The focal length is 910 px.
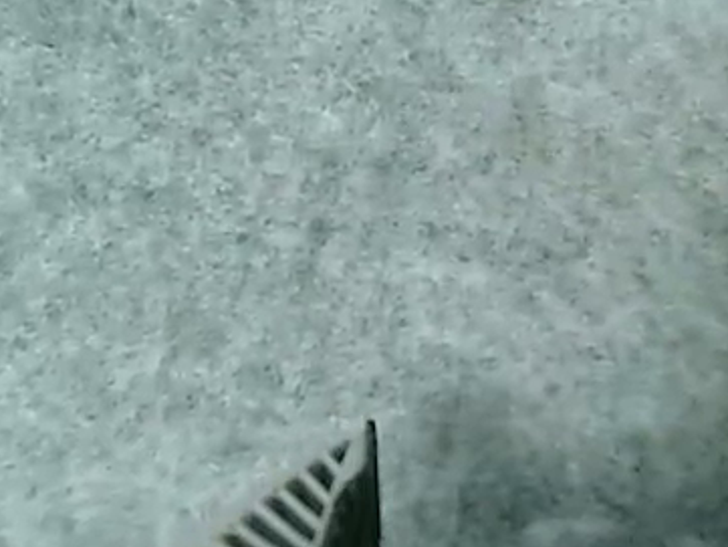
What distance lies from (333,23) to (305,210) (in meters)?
0.03

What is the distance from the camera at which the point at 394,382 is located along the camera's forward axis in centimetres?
13.5

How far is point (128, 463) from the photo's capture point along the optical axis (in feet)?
0.44

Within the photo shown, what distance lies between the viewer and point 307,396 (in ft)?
0.44

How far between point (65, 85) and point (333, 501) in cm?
8.6

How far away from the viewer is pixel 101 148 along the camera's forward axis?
14.8cm

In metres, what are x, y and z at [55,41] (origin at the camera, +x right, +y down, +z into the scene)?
(-0.049, -0.037, 0.154)

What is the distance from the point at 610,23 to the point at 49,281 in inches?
3.78

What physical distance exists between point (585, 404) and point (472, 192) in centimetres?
3.7

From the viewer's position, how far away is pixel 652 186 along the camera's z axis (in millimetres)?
139

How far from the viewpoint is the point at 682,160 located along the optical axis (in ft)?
0.46

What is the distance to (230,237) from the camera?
14.3 cm

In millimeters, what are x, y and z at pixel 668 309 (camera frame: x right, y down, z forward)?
(46, 5, 134)

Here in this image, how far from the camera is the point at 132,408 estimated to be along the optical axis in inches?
5.39

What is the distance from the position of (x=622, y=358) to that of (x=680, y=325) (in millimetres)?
10

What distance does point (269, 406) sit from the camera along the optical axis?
13.5cm

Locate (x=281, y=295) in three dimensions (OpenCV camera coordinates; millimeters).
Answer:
(-12, 3, 140)

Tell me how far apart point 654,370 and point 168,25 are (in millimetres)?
94
